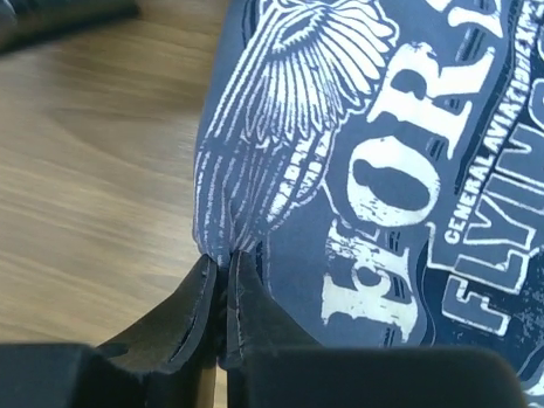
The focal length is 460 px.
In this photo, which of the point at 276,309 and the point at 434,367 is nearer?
the point at 434,367

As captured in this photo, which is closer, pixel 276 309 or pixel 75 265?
pixel 276 309

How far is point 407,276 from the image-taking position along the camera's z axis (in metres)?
0.190

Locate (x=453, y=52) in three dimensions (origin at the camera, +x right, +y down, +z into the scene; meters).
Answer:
(0.072, -0.061, 0.188)

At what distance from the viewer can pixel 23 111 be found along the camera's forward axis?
0.741 feet

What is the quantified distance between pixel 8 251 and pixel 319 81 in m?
0.185

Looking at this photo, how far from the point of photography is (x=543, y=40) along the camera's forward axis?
0.189m

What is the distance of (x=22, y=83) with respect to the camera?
0.224 meters

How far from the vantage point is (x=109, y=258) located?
0.763ft

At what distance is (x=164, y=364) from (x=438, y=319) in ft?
0.499

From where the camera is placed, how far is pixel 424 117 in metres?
0.189

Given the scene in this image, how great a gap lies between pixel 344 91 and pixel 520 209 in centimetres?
8.6

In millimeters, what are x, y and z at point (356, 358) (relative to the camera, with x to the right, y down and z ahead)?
(6, 11, 34)

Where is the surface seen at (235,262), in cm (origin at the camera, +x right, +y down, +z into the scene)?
(-1.0, 1.7, 13.2)

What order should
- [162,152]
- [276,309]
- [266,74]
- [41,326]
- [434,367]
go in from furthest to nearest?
[41,326] > [162,152] > [266,74] > [276,309] > [434,367]

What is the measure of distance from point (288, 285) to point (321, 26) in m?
0.101

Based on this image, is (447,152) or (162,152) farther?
(162,152)

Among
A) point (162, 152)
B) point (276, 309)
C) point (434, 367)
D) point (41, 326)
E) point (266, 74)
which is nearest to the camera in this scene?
point (434, 367)

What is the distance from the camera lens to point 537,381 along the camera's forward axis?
19.2 centimetres

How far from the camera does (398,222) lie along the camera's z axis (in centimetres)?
19.0

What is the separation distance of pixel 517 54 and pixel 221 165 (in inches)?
5.02

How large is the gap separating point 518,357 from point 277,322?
0.147 meters

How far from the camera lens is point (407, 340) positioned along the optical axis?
7.41 inches
